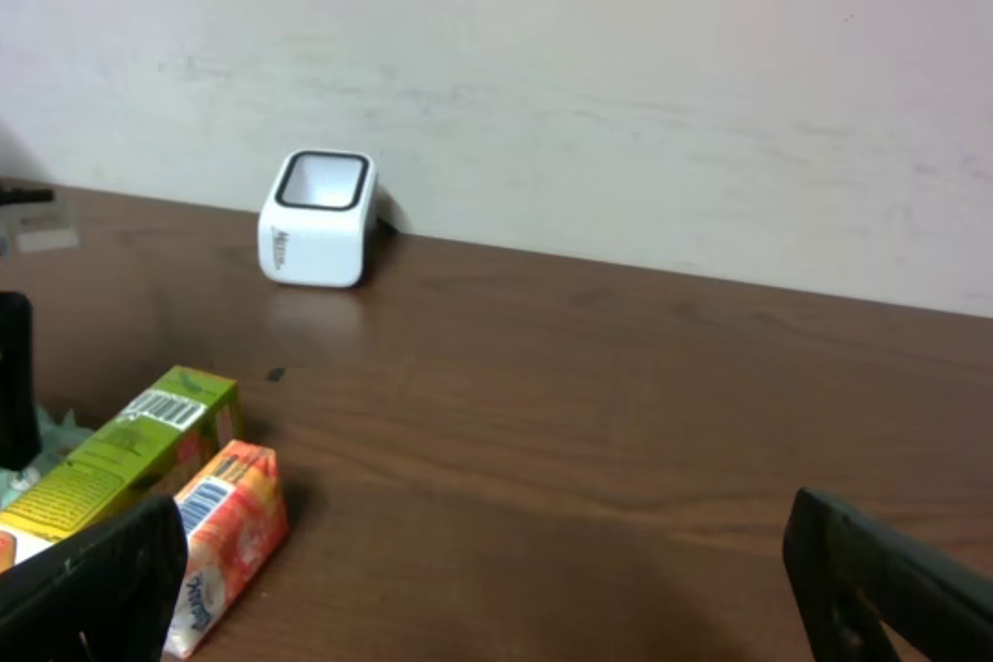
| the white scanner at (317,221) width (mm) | 90 |
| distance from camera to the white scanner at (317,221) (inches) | 19.1 |
